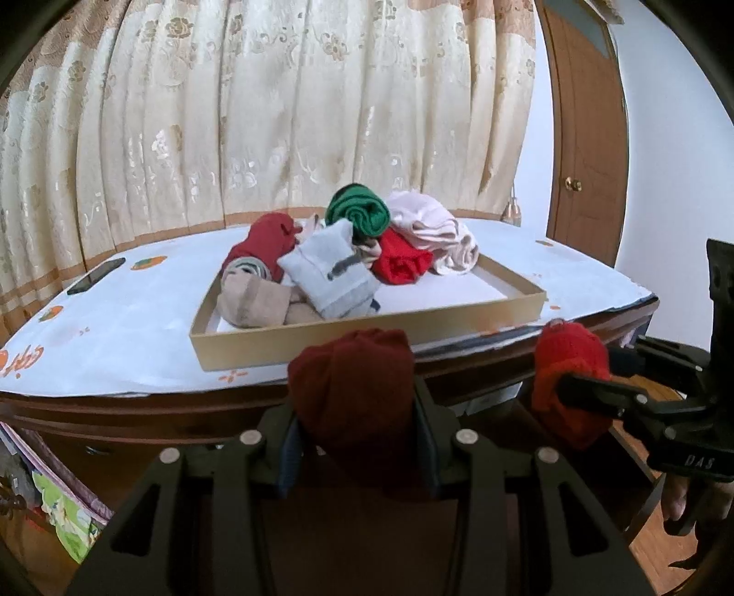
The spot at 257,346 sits 17.3 centimetres from the camera.
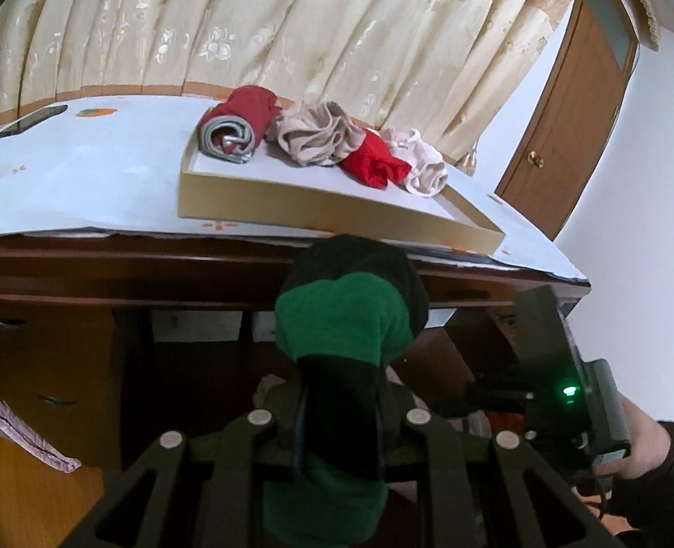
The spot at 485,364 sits 35.0 centimetres from the camera.
